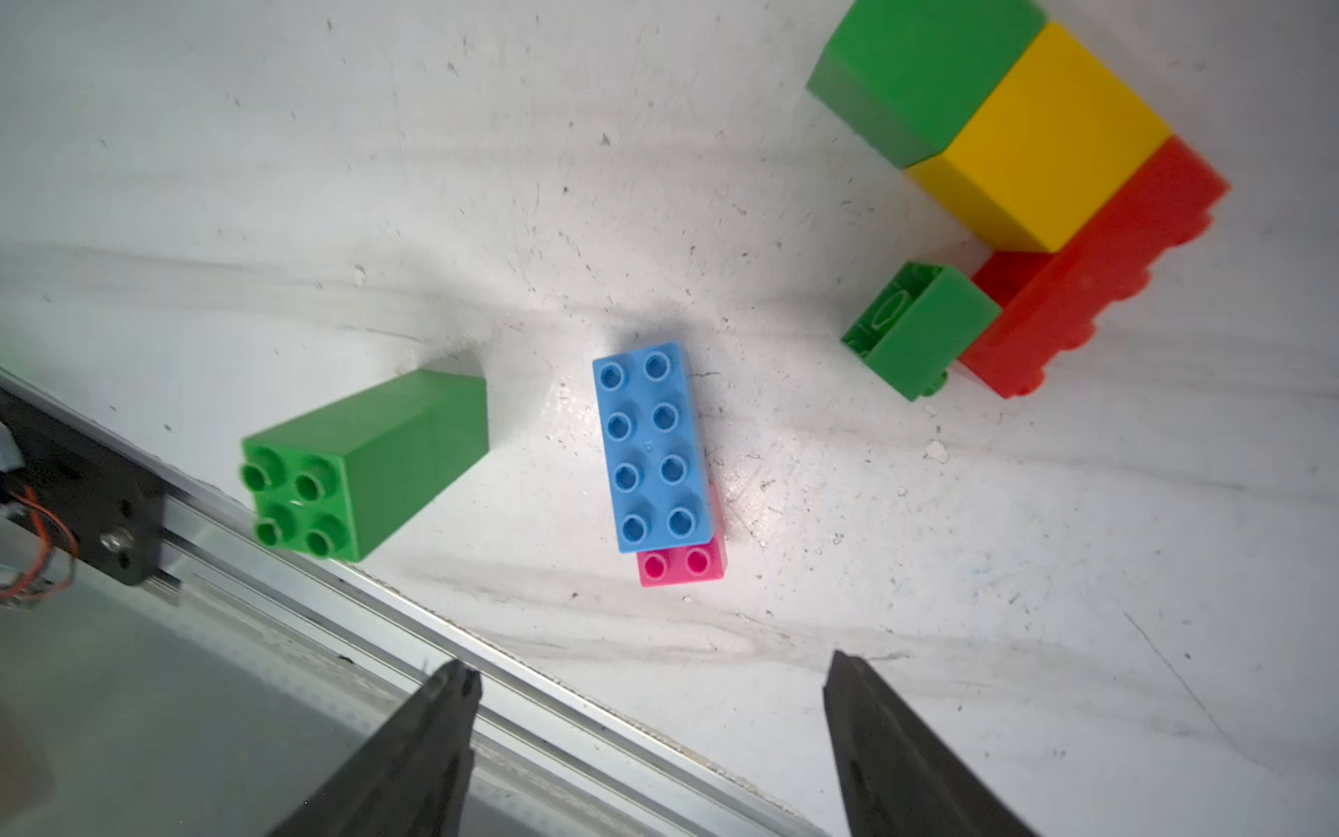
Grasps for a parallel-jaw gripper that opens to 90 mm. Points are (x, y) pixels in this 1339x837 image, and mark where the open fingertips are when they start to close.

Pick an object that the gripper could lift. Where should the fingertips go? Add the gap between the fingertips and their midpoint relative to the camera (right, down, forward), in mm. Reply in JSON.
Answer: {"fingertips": [[331, 373], [419, 538]], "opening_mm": 57, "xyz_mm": [-89, 12, 153]}

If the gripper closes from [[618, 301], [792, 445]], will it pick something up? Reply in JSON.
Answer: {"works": false, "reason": "slips"}

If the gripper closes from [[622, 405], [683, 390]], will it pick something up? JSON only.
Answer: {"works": false, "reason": "too_narrow"}

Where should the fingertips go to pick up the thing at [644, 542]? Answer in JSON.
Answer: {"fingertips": [[590, 442], [732, 415]]}

